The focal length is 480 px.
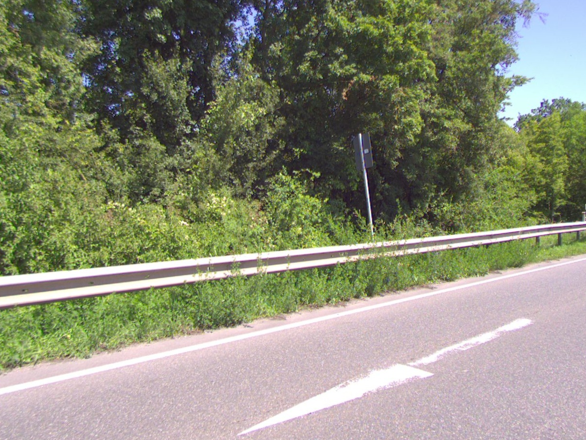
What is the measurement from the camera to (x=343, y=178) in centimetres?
1347

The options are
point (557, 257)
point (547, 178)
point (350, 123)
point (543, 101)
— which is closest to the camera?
point (350, 123)

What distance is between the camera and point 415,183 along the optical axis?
15708mm

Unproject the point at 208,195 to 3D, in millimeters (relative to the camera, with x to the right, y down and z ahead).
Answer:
(-1854, -516, 10287)

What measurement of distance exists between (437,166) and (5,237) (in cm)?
1533

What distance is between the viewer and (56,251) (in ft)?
22.7

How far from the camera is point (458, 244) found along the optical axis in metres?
10.8

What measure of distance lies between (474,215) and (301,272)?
38.6 ft

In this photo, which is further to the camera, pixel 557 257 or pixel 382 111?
pixel 557 257

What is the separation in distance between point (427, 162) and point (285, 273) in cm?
982

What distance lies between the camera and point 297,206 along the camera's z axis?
39.2 ft

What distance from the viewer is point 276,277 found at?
7.53m

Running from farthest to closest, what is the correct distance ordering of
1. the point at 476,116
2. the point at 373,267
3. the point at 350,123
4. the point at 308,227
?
1. the point at 476,116
2. the point at 350,123
3. the point at 308,227
4. the point at 373,267

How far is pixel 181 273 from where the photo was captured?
583 centimetres

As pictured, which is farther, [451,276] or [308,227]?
[308,227]

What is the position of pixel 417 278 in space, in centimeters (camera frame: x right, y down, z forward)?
(224, 101, 898)

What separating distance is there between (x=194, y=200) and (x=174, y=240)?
172 cm

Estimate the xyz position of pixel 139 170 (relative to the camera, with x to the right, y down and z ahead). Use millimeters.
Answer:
(-3208, -986, 9795)

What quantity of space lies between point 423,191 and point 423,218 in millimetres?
3397

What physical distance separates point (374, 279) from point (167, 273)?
3.70 meters

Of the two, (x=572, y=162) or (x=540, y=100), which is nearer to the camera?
(x=572, y=162)

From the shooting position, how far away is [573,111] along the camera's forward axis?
6639cm

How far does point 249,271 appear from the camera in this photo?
6.55m
